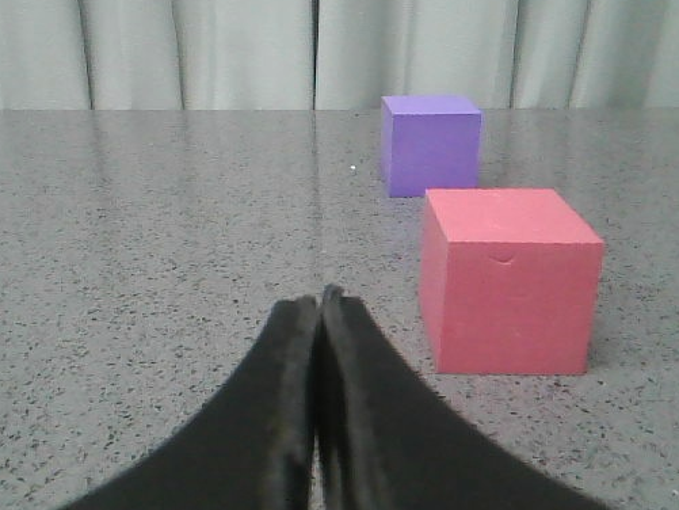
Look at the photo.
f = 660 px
Camera-to-pinkish-red cube near (x=510, y=255) range? In meters, please.
0.255
0.1 m wide hole, the pinkish-red cube near (x=510, y=255) pass or not
True or false?
true
Work out how far the purple cube near (x=431, y=133) is from the pinkish-red cube near (x=510, y=255). In meters, please.
0.204
Give me the range from the camera to the purple cube near (x=431, y=133). In meters, please.
0.450
